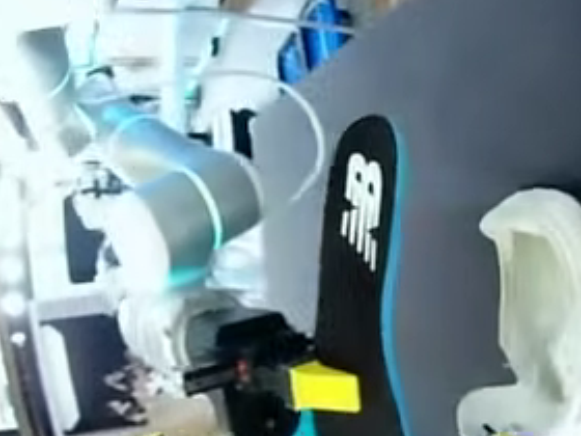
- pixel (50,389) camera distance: 517.1 cm
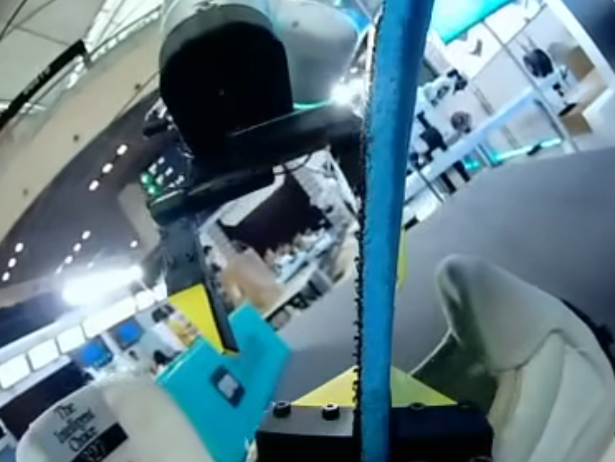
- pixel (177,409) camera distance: 12.8 cm
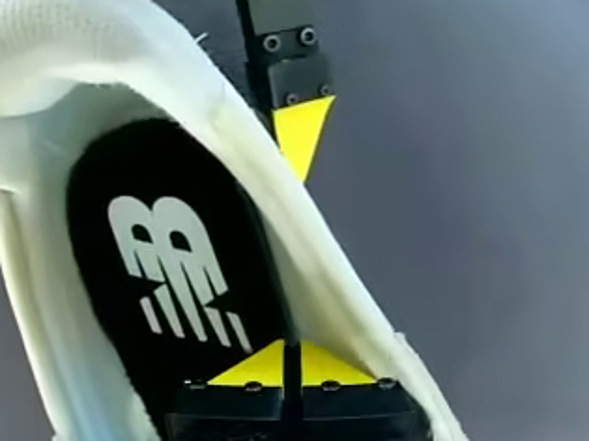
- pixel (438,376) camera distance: 17.6 cm
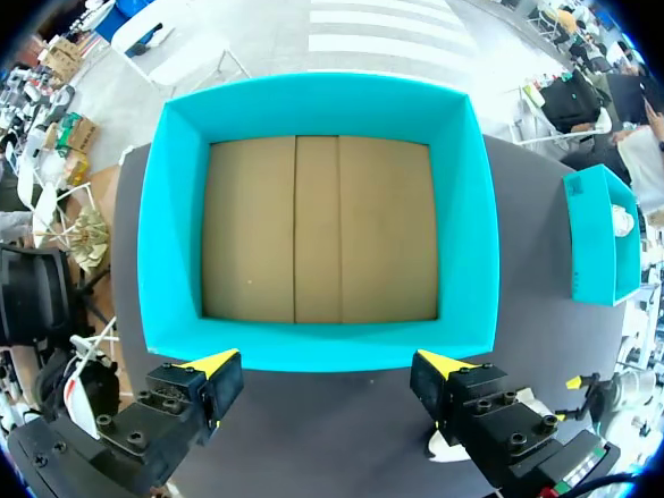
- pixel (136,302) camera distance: 32.2 cm
